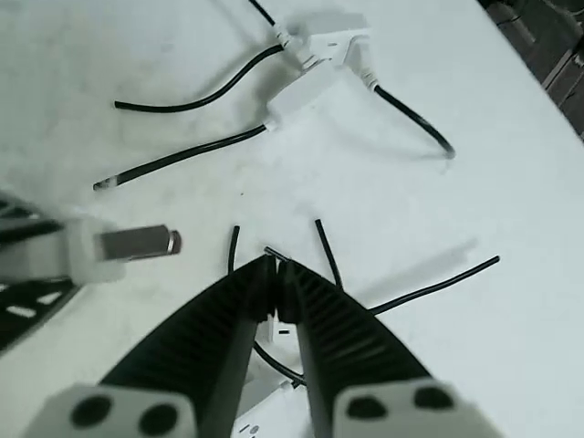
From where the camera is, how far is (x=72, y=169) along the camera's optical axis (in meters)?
0.24

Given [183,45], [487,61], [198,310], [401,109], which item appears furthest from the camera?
[487,61]

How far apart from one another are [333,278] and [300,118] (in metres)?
0.12

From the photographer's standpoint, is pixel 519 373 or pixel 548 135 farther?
pixel 548 135

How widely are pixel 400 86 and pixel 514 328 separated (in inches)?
8.86

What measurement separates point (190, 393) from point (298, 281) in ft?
0.15

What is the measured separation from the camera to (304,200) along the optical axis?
11.60 inches

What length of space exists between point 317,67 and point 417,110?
0.11 m

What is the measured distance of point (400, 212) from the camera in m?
0.32

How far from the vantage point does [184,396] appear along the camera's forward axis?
77mm

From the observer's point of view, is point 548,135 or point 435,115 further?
point 548,135

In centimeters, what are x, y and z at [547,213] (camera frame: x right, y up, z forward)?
(22.8, 0.6, 38.3)

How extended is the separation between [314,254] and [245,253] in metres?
0.05

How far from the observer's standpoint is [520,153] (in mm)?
381

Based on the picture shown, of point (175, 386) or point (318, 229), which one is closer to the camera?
point (175, 386)

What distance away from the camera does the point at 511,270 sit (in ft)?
1.17

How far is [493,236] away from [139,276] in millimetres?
284

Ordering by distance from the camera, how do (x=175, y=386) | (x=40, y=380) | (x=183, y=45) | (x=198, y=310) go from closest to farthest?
(x=175, y=386) → (x=198, y=310) → (x=40, y=380) → (x=183, y=45)

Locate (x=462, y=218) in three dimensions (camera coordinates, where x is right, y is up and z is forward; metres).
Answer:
(0.135, 0.001, 0.346)

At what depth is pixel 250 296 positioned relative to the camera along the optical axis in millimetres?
109

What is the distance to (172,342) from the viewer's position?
0.09 meters

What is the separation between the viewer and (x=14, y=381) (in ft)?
0.71

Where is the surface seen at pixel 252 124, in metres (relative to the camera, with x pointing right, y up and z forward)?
(-0.034, 0.067, 0.289)
